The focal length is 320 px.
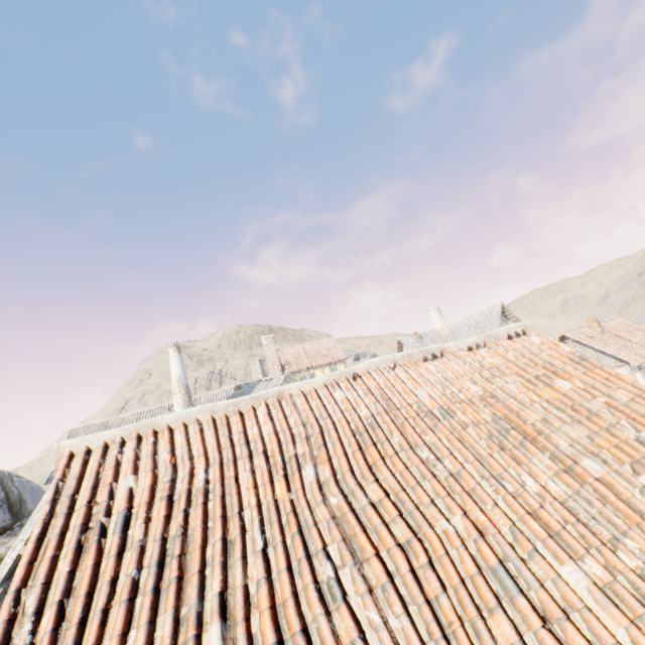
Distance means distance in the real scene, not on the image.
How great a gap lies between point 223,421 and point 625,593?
4257 millimetres

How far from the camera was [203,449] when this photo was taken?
156 inches

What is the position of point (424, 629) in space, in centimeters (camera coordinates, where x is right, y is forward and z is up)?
(78, 245, -233)

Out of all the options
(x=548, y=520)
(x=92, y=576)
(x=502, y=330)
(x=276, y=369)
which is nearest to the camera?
(x=92, y=576)

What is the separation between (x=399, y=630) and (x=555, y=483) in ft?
7.32

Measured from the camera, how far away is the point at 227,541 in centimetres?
305

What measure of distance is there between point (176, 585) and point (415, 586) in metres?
2.00

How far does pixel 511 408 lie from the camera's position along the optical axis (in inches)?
175

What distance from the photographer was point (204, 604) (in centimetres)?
264

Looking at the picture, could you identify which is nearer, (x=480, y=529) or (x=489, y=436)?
(x=480, y=529)

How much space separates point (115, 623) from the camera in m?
2.52

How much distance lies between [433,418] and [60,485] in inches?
177

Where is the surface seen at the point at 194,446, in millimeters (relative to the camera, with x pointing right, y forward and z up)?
(-1619, 4062, -1568)

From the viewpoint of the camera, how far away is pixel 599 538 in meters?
2.97

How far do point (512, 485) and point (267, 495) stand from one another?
2.60 meters

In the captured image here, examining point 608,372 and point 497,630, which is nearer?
point 497,630

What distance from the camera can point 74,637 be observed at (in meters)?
2.46

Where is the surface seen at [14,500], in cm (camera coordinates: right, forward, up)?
(-1350, 1414, -780)

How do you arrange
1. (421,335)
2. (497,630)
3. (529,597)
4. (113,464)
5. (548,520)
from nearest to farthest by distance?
(497,630), (529,597), (548,520), (113,464), (421,335)

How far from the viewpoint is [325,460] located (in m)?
3.76

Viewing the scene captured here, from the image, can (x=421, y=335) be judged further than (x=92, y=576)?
Yes

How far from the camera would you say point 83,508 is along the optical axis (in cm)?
334

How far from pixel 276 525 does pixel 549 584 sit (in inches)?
94.3
